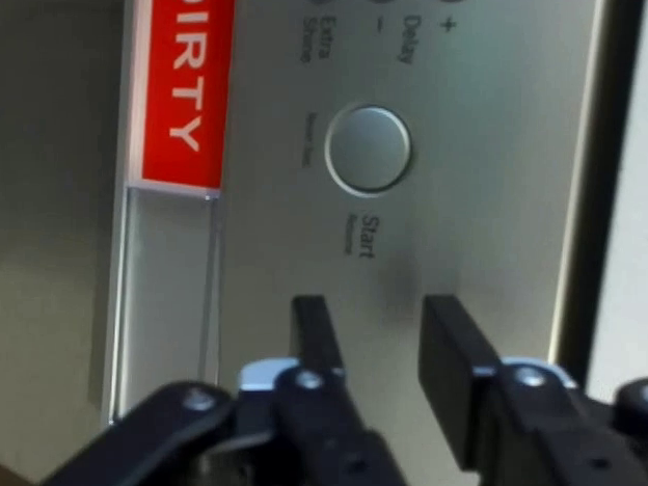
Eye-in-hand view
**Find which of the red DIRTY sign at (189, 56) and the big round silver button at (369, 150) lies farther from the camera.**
The red DIRTY sign

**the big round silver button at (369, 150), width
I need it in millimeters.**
About 23 mm

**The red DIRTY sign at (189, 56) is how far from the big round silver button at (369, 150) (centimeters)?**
About 7.1 cm

